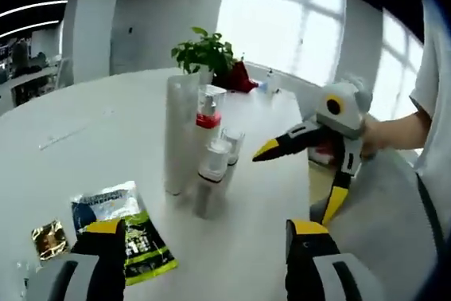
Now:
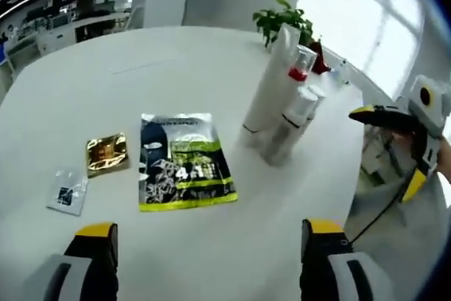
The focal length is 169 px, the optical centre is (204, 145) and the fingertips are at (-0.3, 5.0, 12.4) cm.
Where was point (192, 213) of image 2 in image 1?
[139, 288]
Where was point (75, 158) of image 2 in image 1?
[26, 249]
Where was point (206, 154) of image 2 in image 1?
[136, 228]
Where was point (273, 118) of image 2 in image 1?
[191, 176]
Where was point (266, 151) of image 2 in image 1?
[196, 208]
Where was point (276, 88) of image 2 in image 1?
[184, 146]
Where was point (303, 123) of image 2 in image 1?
[223, 174]
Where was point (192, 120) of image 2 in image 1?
[116, 194]
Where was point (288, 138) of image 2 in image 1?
[212, 195]
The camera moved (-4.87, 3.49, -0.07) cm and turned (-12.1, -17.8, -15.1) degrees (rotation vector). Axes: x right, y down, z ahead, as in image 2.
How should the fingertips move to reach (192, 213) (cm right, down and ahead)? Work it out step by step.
In image 1: (139, 288)
Lens distortion: too large to triangulate
Depth by eye: about 18.2 cm
Right of the camera: about -1.5 cm
Down from the camera: about 7.8 cm
From the fingertips = (right, down, depth) - fingertips = (-1.5, 7.8, 18.2) - (-0.3, 5.0, 12.4) = (-1.2, 2.8, 5.8) cm
Between the fingers? no
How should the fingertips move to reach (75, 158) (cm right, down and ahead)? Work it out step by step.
In image 1: (26, 249)
Lens distortion: too large to triangulate
Depth by eye: about 19.4 cm
Right of the camera: about -18.9 cm
Down from the camera: about 1.9 cm
From the fingertips = (right, down, depth) - fingertips = (-18.9, 1.9, 19.4) - (-0.3, 5.0, 12.4) = (-18.6, -3.1, 7.0) cm
Between the fingers? no
